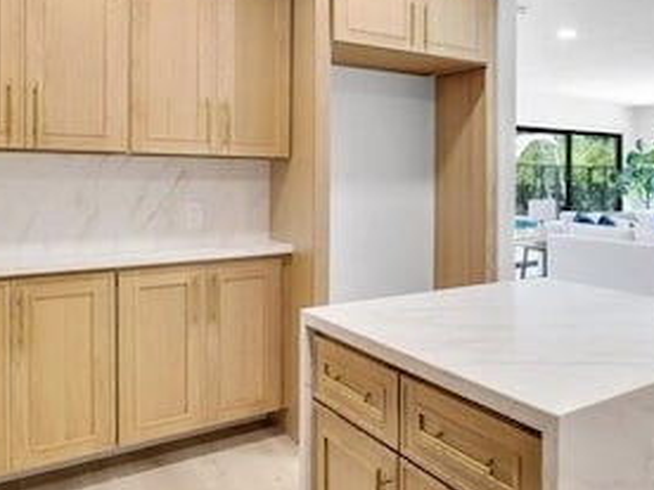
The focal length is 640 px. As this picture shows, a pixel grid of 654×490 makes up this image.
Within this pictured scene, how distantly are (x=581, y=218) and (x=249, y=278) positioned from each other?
5.21 metres

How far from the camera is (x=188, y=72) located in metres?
3.27

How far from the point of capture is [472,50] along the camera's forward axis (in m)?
3.43

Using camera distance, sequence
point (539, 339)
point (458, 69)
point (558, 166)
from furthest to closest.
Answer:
point (558, 166)
point (458, 69)
point (539, 339)

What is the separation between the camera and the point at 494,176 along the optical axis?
11.7 ft

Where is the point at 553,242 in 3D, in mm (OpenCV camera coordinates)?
(2039, -10, 5501)

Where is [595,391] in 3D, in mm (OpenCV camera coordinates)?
(484, 269, 1100)

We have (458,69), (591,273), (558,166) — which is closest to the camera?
(458,69)

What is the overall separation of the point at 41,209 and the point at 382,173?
1.66 metres

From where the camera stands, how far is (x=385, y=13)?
3.19 m

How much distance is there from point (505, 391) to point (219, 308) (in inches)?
90.8

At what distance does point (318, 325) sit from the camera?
186 centimetres

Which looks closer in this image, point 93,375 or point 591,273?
point 93,375

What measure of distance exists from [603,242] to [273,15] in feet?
10.5

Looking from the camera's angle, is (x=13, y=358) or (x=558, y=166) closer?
(x=13, y=358)

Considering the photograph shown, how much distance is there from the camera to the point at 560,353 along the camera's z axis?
1336 millimetres

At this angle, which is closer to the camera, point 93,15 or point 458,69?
point 93,15

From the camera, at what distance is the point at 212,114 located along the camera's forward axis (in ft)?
10.9

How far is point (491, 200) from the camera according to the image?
3.55 metres

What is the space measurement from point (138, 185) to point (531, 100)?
6.23m

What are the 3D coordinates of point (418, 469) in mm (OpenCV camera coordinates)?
(210, 486, 1437)

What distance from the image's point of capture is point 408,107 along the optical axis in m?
3.86

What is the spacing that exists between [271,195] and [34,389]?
4.47 feet
